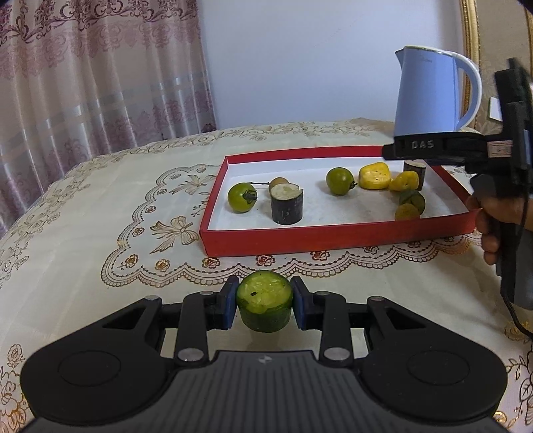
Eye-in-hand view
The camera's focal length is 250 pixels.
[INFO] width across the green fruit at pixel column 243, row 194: 3.5 cm
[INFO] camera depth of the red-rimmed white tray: 22.2 cm
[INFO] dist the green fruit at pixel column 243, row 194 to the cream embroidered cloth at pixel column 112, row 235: 18.5 cm
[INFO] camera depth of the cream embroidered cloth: 28.7 cm
